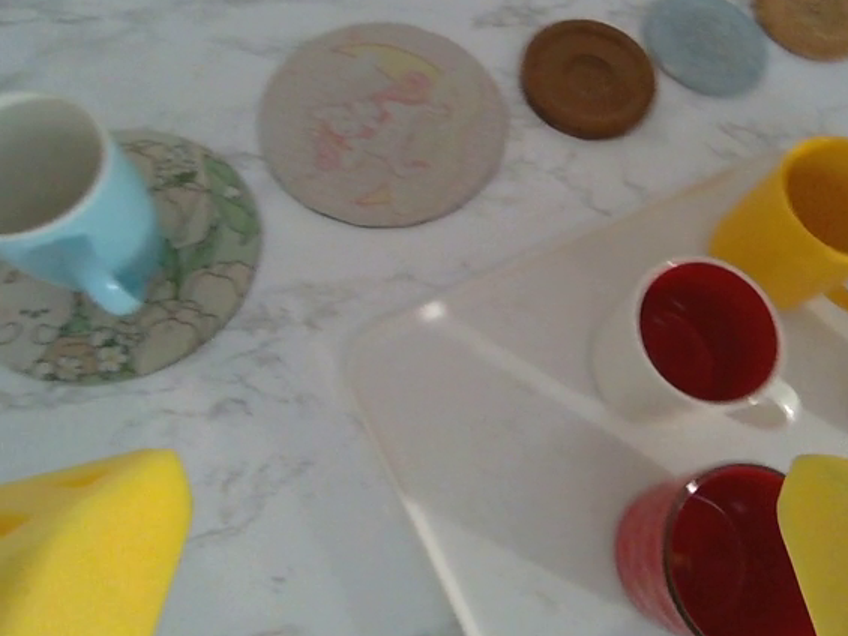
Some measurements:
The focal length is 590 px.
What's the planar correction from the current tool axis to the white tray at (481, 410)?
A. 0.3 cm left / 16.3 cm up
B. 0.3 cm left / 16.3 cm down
B

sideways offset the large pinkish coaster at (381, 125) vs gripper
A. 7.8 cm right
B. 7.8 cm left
B

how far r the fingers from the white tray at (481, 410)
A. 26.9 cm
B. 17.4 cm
A

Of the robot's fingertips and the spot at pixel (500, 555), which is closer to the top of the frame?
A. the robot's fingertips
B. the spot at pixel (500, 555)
A

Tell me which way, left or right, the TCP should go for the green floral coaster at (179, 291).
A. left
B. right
A

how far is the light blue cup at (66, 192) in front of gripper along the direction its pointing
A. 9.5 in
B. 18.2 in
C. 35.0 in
A

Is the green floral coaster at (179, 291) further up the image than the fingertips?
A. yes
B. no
A

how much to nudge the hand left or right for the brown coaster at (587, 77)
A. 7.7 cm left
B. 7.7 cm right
B

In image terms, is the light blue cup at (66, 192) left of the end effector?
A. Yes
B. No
A

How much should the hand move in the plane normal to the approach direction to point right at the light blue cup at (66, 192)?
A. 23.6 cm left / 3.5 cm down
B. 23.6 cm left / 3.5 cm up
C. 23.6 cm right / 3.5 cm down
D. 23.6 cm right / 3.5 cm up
A

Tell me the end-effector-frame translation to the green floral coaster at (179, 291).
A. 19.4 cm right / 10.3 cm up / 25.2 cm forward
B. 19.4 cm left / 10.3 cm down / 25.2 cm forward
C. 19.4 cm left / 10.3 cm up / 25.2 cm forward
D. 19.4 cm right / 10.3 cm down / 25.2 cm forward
B

